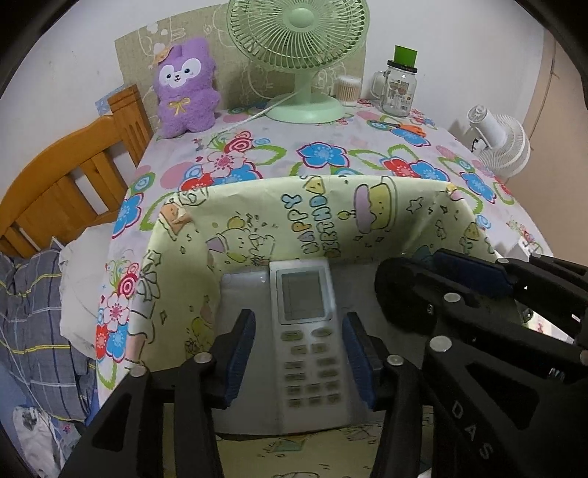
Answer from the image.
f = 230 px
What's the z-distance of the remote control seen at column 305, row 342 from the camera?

14.1 centimetres

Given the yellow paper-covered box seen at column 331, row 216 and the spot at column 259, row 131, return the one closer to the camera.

The yellow paper-covered box seen at column 331, row 216

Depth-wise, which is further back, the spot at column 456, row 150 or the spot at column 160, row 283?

The spot at column 456, row 150

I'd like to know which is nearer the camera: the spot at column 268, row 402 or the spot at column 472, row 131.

The spot at column 268, row 402

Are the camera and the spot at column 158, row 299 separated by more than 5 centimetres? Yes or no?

Yes

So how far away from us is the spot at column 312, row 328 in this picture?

14.6 centimetres

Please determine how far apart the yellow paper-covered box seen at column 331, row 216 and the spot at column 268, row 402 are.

13.1 centimetres

